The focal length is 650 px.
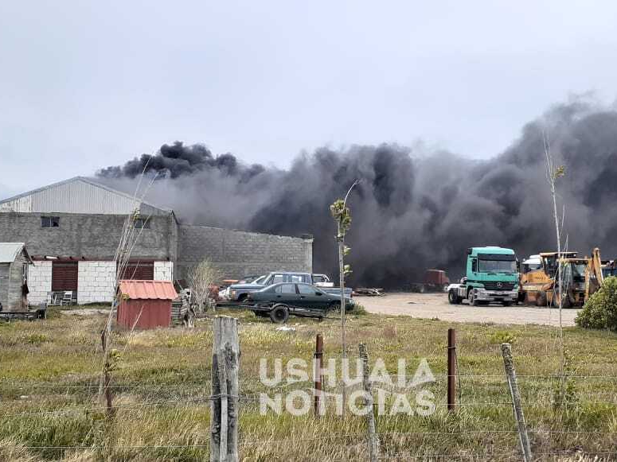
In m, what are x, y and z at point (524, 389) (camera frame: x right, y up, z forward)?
(2.70, -1.99, 8.03)

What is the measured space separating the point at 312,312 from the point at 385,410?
625 inches

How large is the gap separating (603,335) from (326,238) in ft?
122

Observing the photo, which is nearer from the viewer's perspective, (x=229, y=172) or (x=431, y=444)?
(x=431, y=444)

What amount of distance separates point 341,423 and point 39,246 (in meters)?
33.4

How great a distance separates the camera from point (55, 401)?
7.24m

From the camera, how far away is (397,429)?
18.2 ft

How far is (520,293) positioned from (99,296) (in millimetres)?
21991

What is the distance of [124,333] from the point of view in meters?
16.0

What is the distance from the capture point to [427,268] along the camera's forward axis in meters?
56.9

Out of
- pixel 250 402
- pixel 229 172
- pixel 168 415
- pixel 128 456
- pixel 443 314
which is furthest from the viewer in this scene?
pixel 229 172

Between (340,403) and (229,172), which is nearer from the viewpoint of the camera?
(340,403)

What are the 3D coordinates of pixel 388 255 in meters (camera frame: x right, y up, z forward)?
(6.73, -2.09, 54.81)

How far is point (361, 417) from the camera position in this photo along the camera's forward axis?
220 inches

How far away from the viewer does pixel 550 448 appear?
5275 millimetres

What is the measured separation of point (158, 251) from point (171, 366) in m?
26.4

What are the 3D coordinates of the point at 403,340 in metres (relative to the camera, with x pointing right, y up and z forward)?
(2.12, -2.46, 14.52)

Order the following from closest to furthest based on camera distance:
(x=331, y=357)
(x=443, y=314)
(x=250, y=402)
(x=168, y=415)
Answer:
1. (x=168, y=415)
2. (x=250, y=402)
3. (x=331, y=357)
4. (x=443, y=314)

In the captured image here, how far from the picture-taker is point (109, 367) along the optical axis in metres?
5.52

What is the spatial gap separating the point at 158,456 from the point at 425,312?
22944 millimetres

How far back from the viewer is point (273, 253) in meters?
41.0

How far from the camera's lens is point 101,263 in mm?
34300

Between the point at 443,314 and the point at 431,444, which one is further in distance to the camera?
the point at 443,314
